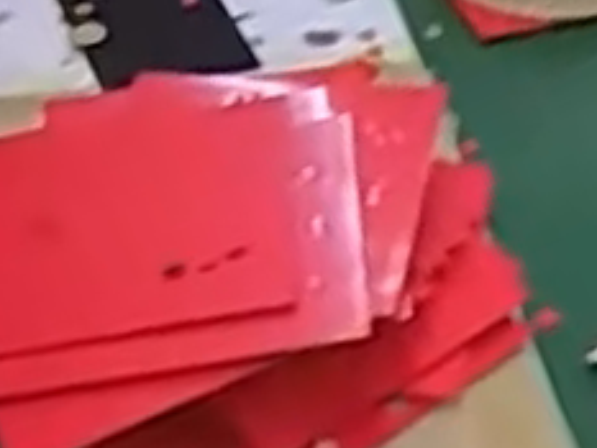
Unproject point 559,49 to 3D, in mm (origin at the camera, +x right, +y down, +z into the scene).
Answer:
(222, -148, 1443)

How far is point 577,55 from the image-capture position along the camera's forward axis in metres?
1.444

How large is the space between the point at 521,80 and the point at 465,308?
40.3 cm

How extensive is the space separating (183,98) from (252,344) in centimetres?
27.9

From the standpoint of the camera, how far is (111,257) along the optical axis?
1.070 metres

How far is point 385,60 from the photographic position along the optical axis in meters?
1.373

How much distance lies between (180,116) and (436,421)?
287 millimetres

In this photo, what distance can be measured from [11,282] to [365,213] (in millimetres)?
223

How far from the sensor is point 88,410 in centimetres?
96.5

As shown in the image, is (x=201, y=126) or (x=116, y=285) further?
(x=201, y=126)

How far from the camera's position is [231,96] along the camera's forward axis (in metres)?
1.182

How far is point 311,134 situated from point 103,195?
0.139 m

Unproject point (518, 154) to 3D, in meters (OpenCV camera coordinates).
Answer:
(0.185, -0.058, 1.430)

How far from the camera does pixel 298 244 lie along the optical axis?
1.038m

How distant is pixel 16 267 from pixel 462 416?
293 mm

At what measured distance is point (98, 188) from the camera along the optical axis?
3.680ft

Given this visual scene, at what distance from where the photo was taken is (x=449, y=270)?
109.9cm

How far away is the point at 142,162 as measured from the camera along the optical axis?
1.135 meters

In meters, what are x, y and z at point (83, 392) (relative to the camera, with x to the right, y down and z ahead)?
(-0.120, 0.094, 0.974)
